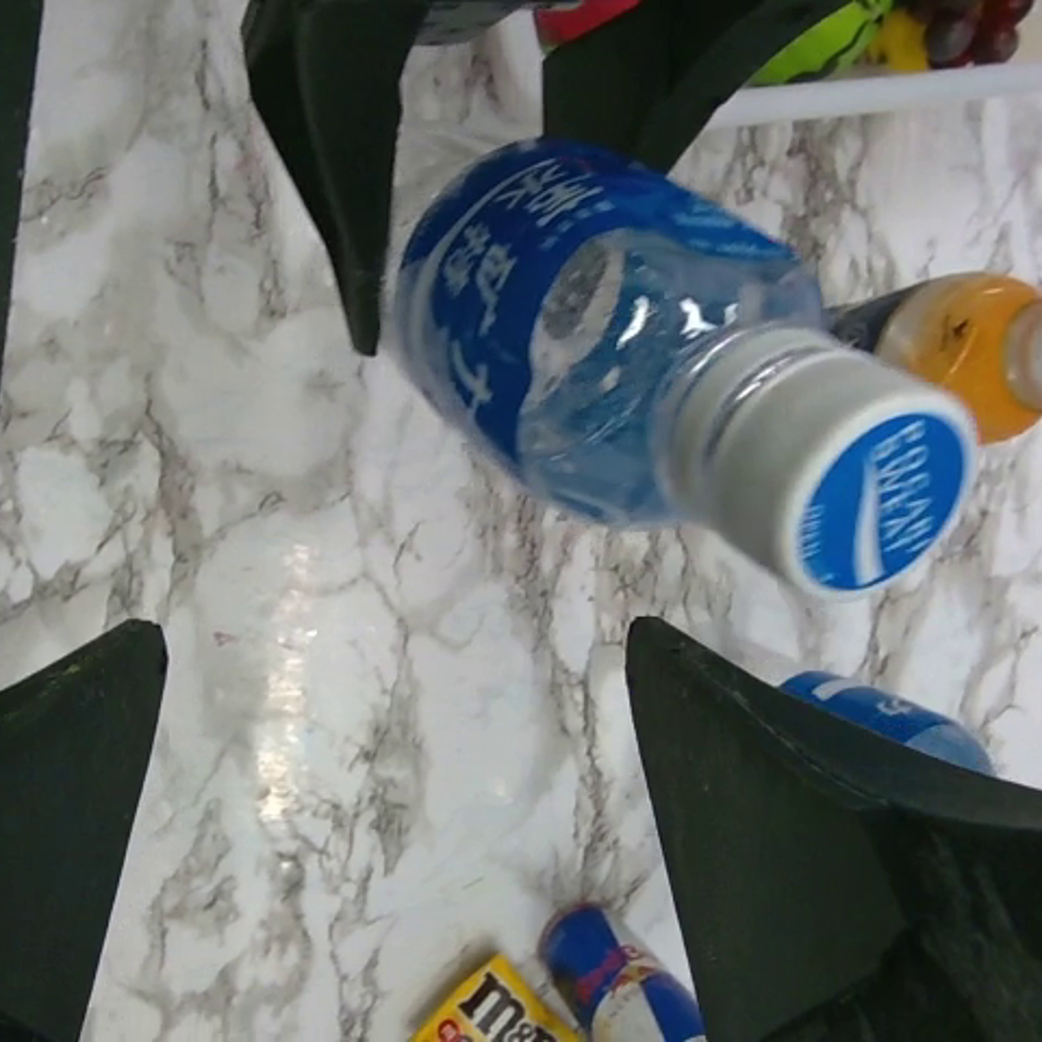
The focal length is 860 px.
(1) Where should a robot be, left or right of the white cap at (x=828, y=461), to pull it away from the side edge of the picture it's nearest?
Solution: Left.
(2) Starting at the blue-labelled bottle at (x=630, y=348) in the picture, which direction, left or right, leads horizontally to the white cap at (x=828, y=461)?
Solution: Right.
